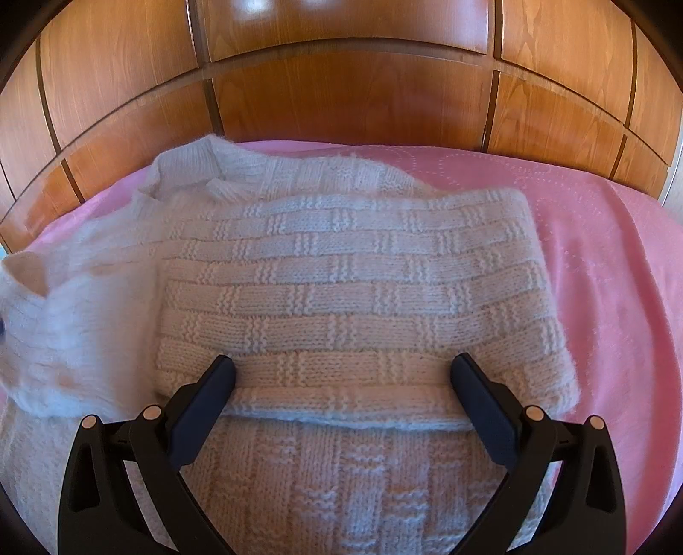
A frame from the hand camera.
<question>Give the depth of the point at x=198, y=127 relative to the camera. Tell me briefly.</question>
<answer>Estimated at 27.1 cm.</answer>
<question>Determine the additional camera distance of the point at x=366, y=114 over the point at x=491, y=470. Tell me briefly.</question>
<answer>19.5 cm farther.</answer>
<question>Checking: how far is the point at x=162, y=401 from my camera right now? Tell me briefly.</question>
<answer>Its depth is about 9.6 cm.</answer>
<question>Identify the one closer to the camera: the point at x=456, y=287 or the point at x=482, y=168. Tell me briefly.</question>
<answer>The point at x=456, y=287 is nearer the lens.</answer>
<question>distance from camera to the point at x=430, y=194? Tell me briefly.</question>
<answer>Its depth is about 15.5 cm.</answer>
